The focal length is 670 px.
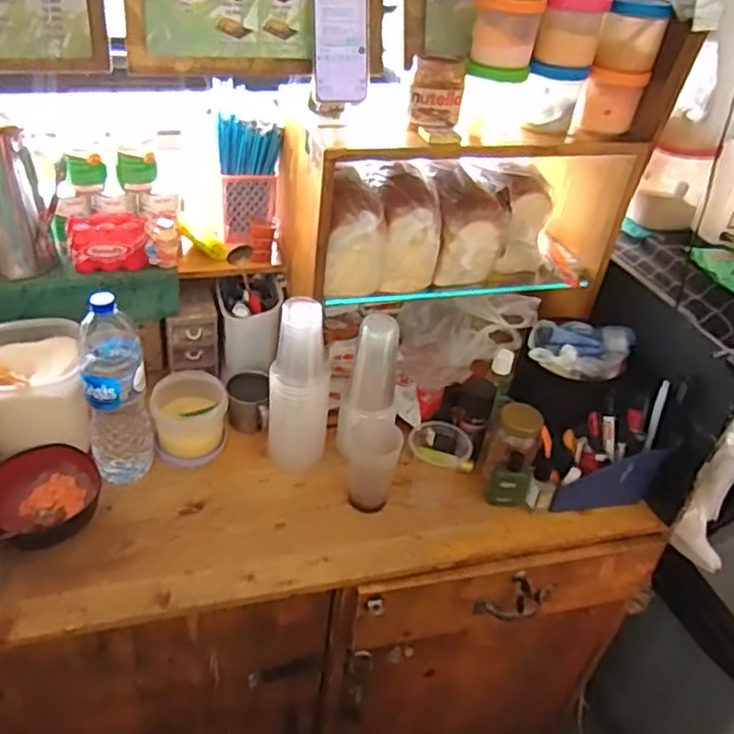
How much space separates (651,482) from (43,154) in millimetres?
1063

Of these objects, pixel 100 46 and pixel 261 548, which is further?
pixel 261 548

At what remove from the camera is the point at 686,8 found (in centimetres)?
90.2

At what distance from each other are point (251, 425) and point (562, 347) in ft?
1.73

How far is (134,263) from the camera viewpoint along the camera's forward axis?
3.609ft

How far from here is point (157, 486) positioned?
1.04 m

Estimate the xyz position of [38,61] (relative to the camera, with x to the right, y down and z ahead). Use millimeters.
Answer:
(-425, -396, 811)

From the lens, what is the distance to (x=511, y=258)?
1.13 meters

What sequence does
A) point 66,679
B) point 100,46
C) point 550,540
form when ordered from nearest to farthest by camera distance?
point 100,46 < point 66,679 < point 550,540

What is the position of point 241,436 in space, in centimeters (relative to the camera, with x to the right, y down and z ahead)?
(-21.6, 11.8, 114.9)

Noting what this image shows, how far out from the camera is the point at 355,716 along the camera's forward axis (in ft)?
4.11

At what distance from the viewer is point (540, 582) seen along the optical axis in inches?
41.75

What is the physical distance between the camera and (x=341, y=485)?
1.08 metres

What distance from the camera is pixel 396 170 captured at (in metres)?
1.03

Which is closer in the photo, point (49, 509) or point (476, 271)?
point (49, 509)

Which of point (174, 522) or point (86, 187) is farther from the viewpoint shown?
point (86, 187)

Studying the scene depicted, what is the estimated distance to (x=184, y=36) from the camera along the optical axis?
0.85m

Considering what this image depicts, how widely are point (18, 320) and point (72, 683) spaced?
0.55 m

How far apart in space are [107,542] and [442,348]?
1.982 feet

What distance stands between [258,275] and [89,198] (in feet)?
1.06

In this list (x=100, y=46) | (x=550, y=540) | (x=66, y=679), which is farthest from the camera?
(x=550, y=540)

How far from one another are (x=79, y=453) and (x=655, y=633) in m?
1.22

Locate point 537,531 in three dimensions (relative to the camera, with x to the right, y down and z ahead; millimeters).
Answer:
(257, 248, 1064)
